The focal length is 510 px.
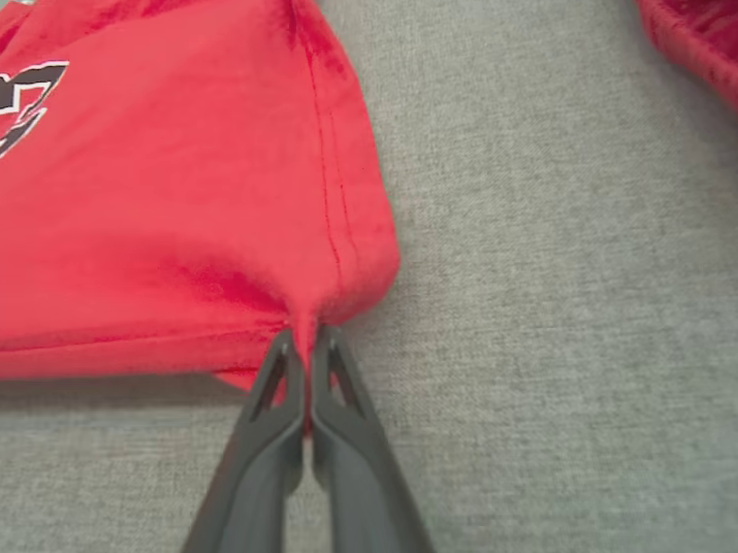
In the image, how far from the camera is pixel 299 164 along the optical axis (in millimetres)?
161

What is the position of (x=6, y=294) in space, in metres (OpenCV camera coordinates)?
(-0.110, 0.005, 0.140)

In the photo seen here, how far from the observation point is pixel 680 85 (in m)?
0.161

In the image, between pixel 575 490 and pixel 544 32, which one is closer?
pixel 575 490

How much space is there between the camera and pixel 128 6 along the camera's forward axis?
10.24 inches

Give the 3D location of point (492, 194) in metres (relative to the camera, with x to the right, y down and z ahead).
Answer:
(0.033, -0.022, 0.149)

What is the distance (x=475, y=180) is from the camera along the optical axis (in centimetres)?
15.4

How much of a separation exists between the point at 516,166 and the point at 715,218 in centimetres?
4.8

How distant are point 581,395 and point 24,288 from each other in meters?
0.153

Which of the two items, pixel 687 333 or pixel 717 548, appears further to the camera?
pixel 687 333

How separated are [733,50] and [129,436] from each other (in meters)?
0.194

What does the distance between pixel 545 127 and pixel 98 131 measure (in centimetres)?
15.7

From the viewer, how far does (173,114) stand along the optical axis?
183mm

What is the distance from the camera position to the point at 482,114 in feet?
0.555

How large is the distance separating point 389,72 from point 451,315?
10.5 centimetres

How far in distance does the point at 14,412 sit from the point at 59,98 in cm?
14.8

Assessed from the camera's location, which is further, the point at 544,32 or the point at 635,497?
the point at 544,32

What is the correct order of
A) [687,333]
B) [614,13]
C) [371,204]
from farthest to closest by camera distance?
[614,13]
[371,204]
[687,333]

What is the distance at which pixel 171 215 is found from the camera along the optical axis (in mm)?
150

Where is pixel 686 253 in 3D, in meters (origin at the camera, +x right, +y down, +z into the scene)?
(0.073, -0.005, 0.130)

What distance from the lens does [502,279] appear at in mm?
134

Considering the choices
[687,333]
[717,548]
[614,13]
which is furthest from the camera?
[614,13]

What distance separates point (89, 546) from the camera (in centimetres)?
11.4
